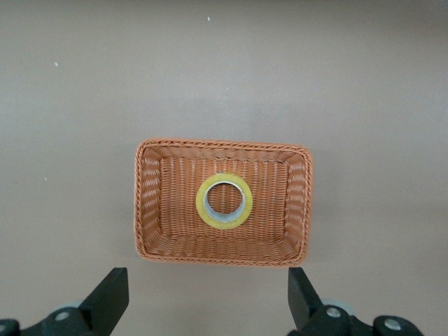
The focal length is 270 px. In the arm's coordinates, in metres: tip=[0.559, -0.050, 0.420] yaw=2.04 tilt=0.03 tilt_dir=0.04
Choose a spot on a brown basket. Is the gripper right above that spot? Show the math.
Brown basket: pixel (173, 167)
Spot straight below the gripper: (223, 180)
Error right in the image ≈ -0.108 m
Error up in the image ≈ 0.024 m
Image right, in the arm's axes = (cos(yaw), sin(yaw)) = (cos(2.04), sin(2.04)) = (-0.452, 0.892)
Image up, in the arm's axes = (-sin(yaw), cos(yaw)) = (-0.892, -0.452)
Move = error right * image right + error up * image up = -0.108 * (-0.452, 0.892) + 0.024 * (-0.892, -0.452) = (0.027, -0.107) m
New position = tip + move = (0.559, -0.050) + (0.027, -0.107) = (0.586, -0.157) m
Length of the move = sqrt(0.027^2 + (-0.107)^2) = 0.110 m
Lined up (within 0.02 m)? 0.110 >= 0.02, so no
